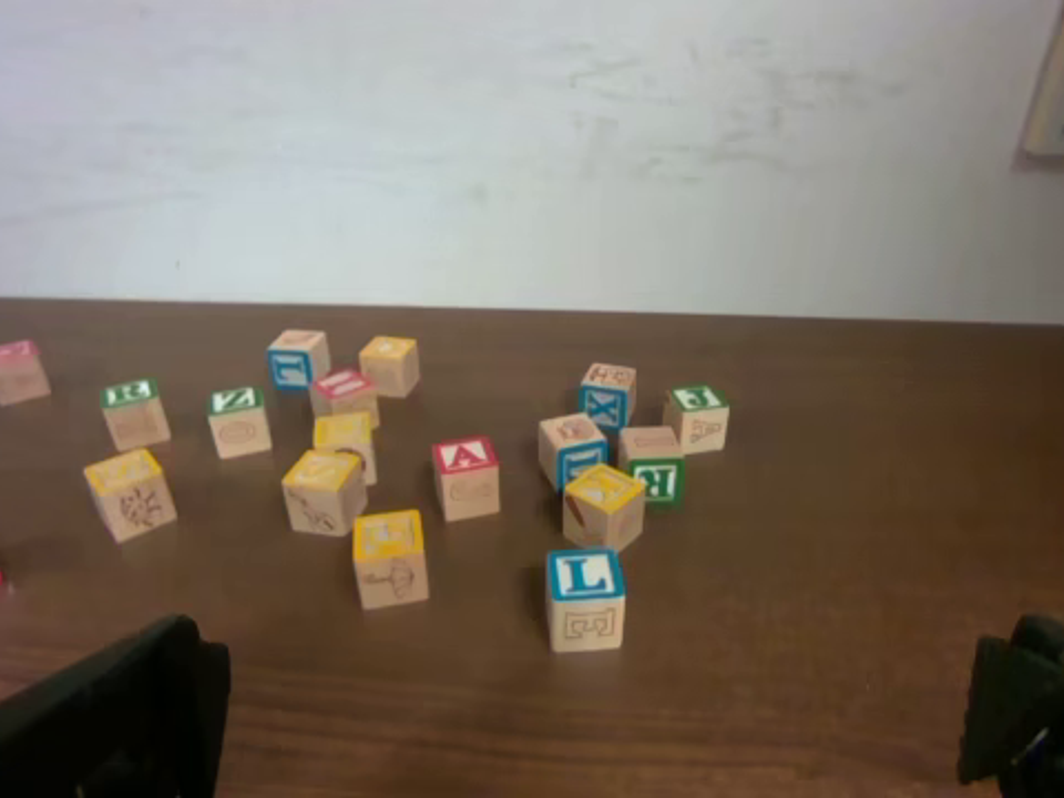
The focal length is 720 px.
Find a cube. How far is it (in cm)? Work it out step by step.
Location: (581, 573)
Opposite edges: (584, 551), (588, 651)
Apparent span = √((588 - 584)² + (651 - 551)²) = 100 px
Physical span ≈ 4.2 cm
Distance = focal length × physical span / apparent span = 720 × 4.2 / 100 = 30.2 cm
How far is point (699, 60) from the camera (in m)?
0.526
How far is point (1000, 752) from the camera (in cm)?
8.5
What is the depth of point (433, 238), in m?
0.603
